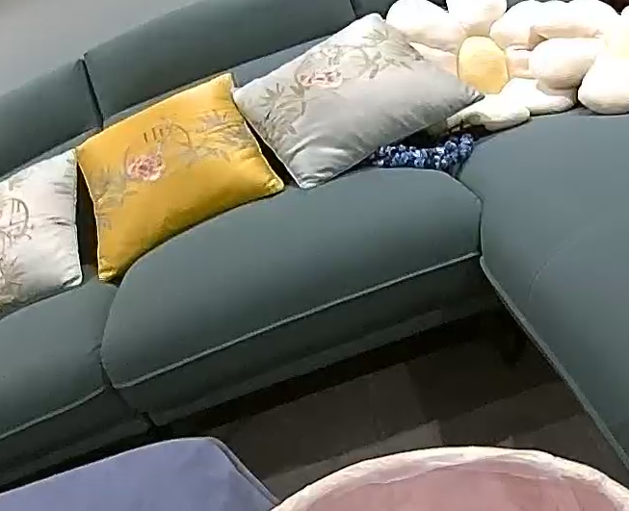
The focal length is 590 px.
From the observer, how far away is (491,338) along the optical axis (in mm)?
1247

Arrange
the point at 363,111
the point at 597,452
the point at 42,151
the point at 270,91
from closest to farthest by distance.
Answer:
the point at 597,452 < the point at 363,111 < the point at 270,91 < the point at 42,151

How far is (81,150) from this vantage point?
1435mm

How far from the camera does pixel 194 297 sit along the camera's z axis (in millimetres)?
1012

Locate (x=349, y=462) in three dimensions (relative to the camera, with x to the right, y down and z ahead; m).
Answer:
(0.064, 0.384, 1.067)

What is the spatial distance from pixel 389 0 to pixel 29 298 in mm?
1153

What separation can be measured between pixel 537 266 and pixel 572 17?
0.871 m

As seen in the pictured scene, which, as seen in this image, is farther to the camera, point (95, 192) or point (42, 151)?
point (42, 151)

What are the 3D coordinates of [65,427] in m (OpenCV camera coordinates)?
(-0.470, 0.299, 1.014)

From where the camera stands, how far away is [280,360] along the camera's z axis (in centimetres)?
102.1

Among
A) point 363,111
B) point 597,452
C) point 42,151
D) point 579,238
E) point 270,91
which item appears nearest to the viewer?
point 579,238

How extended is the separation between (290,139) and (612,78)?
2.290 feet

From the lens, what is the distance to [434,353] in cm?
127.8

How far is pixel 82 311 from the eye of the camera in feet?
3.712

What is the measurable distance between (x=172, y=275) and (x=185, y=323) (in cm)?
12.4

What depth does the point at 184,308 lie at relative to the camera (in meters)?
1.006

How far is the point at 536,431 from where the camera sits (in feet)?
3.214

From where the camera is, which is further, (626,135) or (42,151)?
(42,151)

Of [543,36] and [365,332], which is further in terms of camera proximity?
[543,36]

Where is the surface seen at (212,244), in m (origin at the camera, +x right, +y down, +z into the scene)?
(-0.191, -0.024, 1.123)

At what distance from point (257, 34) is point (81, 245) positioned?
69.5 centimetres

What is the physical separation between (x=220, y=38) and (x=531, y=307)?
1.117m

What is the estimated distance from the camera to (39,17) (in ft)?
5.021
